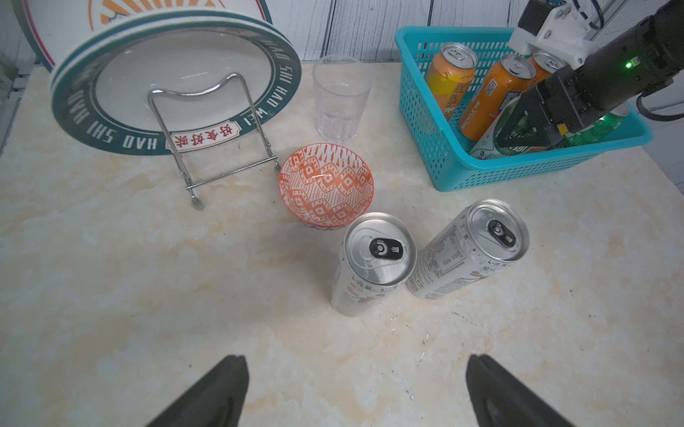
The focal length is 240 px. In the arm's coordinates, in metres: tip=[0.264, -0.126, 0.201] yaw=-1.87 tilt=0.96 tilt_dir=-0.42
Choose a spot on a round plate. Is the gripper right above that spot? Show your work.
Round plate: at (174, 51)
Where the gripper would land: (321, 360)
Gap right in the picture ≈ -0.129 m
Gap up in the picture ≈ 0.192 m
Picture right, in the arm's axes = (cos(yaw), sin(yaw)) = (cos(-1.87), sin(-1.87)) = (-0.295, -0.956)
Picture up, in the arm's axes = (-sin(yaw), cos(yaw)) = (0.956, -0.295)
Move = gap right · picture right + gap up · picture up = -0.129 · (-0.295, -0.956) + 0.192 · (0.956, -0.295) = (0.222, 0.067) m
New position = tip + move = (0.264, -0.126) + (0.222, 0.067) = (0.486, -0.059) m
Length of the move = √(0.222² + 0.067²) = 0.232 m
Lined up (within 0.02 m)? 0.232 ≥ 0.02, so no
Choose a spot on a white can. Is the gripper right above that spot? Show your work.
White can: at (483, 242)
Where the gripper would land: (321, 360)
Gap right in the picture ≈ 0.112 m
Gap up in the picture ≈ 0.077 m
Picture right, in the arm's axes = (cos(yaw), sin(yaw)) = (cos(-1.87), sin(-1.87)) = (-0.295, -0.956)
Picture up, in the arm's axes = (-sin(yaw), cos(yaw)) = (0.956, -0.295)
Move = gap right · picture right + gap up · picture up = 0.112 · (-0.295, -0.956) + 0.077 · (0.956, -0.295) = (0.041, -0.130) m
New position = tip + move = (0.264, -0.126) + (0.041, -0.130) = (0.305, -0.256) m
Length of the move = √(0.041² + (-0.130)²) = 0.136 m
Lined up (within 0.02 m)? 0.136 ≥ 0.02, so no
